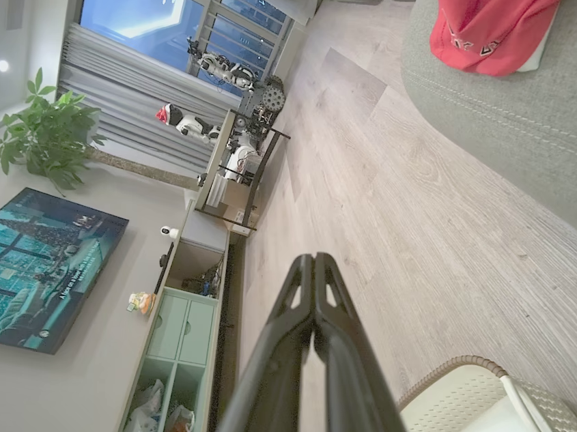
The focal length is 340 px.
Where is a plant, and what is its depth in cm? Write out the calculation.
Position in the image: (43, 142)
Opposite edges: (29, 171), (76, 96)
Size in pixels = sqrt((76 - 29)**2 + (171 - 96)**2) = 89 px
True size ~ 68.1 cm
Distance = focal length * true size / size in pixels = 340 * 68.1 / 89 = 260.2 cm
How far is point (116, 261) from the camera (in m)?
2.27
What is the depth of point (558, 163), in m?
0.28
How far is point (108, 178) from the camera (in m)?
2.90
